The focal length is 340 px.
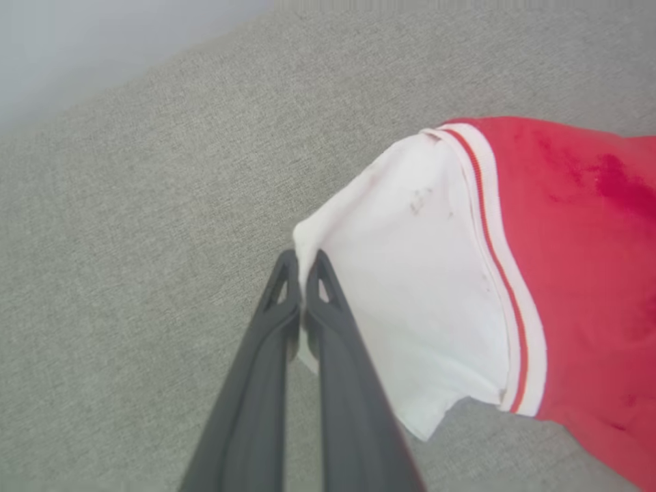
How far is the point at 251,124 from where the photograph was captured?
0.736ft

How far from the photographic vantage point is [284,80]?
0.234 m

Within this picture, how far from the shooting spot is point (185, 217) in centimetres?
20.6

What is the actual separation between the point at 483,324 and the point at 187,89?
9.84 inches

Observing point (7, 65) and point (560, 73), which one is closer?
point (560, 73)

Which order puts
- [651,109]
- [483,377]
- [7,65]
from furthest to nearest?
[7,65]
[651,109]
[483,377]

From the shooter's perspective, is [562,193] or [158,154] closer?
[562,193]

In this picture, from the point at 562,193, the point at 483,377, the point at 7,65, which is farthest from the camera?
the point at 7,65

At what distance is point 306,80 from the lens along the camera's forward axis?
9.16 inches

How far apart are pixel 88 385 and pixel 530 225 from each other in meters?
0.261

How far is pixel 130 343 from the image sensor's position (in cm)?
18.7

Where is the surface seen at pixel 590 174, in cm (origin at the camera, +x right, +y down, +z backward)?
(14.8, -4.0, -18.7)

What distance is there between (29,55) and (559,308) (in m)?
0.537

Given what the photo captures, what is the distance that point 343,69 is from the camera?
0.233 metres

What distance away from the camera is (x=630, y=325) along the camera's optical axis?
175 millimetres

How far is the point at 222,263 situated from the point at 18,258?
0.143 m

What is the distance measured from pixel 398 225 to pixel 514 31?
199 millimetres

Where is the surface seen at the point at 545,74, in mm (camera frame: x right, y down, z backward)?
(148, -117, -222)

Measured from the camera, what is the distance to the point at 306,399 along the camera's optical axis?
17.5 cm

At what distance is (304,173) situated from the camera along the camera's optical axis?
0.210m

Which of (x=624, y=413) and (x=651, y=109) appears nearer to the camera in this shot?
(x=624, y=413)

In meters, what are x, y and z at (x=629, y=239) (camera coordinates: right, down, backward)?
(0.168, -0.004, -0.185)

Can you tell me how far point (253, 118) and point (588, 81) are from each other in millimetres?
229
